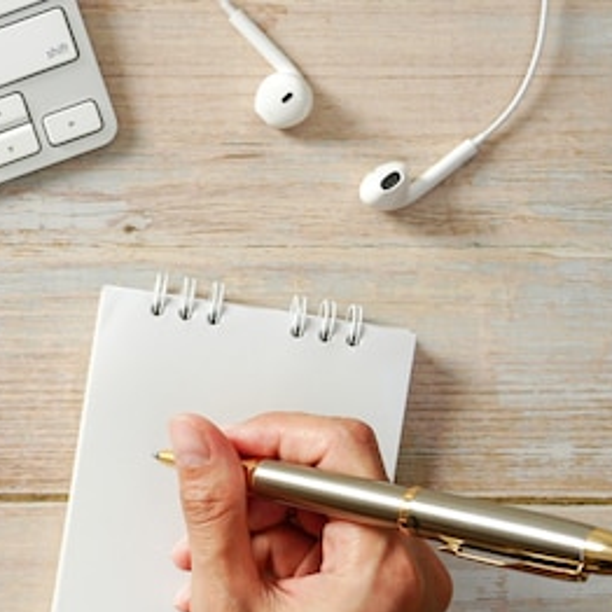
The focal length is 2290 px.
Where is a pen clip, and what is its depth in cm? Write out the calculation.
Position in the image: (517, 559)
Edge pixels: (440, 545), (585, 573)
Apparent size = √((585 - 440)² + (573 - 545)²) = 148 px
True size ≈ 3.8 cm
Depth = focal length · true size / apparent size = 2290 · 3.8 / 148 = 58.8 cm
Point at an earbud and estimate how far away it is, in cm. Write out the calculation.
Position in the image: (407, 190)
Edge pixels: (360, 199), (477, 150)
Apparent size = √((477 - 360)² + (199 - 150)²) = 127 px
True size ≈ 3.6 cm
Depth = focal length · true size / apparent size = 2290 · 3.6 / 127 = 64.9 cm
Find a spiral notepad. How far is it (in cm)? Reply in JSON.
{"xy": [131, 533], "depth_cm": 66.2}
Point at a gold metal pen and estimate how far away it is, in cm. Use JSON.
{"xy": [449, 522], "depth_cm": 59.1}
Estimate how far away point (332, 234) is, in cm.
67.2
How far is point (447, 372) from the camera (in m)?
0.673
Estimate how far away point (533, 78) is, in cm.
67.3
